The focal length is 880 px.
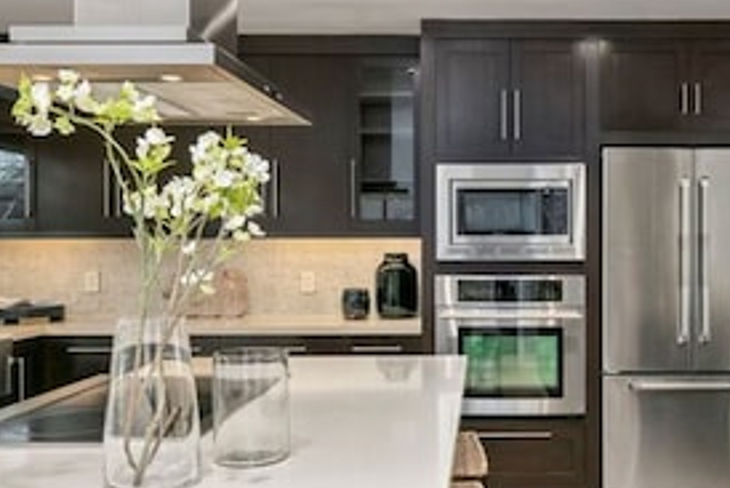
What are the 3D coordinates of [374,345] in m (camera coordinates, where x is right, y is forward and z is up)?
(0.06, 4.39, -0.50)

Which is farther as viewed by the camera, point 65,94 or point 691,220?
point 691,220

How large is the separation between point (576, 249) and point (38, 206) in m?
2.82

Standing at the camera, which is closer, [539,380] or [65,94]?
[65,94]

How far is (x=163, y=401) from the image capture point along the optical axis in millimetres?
1549

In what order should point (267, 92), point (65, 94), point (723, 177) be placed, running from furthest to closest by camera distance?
1. point (723, 177)
2. point (267, 92)
3. point (65, 94)

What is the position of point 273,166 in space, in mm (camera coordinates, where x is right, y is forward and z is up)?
(-473, 4805, 409)

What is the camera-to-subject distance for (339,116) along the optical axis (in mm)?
4728

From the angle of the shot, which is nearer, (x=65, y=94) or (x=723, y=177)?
(x=65, y=94)

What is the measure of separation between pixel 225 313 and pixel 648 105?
247cm

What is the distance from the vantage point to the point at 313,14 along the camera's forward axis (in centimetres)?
432

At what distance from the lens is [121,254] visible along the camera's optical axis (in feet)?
16.6

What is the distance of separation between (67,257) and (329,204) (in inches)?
59.8

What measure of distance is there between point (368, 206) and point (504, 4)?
1.29 m

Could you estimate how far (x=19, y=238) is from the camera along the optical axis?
4.92 metres

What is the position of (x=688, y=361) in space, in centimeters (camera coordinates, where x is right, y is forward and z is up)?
(160, 420, -58)

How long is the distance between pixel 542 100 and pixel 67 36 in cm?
283

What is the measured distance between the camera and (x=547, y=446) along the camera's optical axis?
14.1 ft

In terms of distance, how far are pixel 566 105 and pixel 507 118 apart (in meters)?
0.30

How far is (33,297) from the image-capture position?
201 inches

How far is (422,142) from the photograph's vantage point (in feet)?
14.7

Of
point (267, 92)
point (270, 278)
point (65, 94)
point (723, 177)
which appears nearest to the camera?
point (65, 94)

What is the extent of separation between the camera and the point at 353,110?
15.5ft
